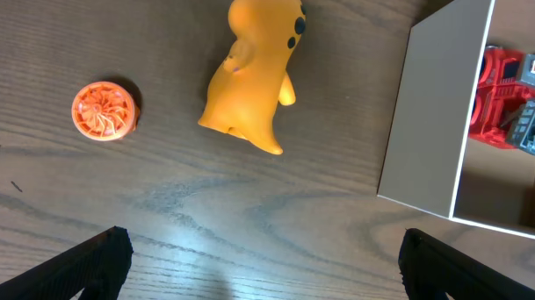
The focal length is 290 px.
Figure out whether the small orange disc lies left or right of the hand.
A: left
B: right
A
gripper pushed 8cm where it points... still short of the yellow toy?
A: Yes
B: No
A
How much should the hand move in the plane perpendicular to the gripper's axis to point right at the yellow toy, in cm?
Left 0.8cm, up 1.5cm
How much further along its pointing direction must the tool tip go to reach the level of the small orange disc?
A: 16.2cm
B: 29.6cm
A
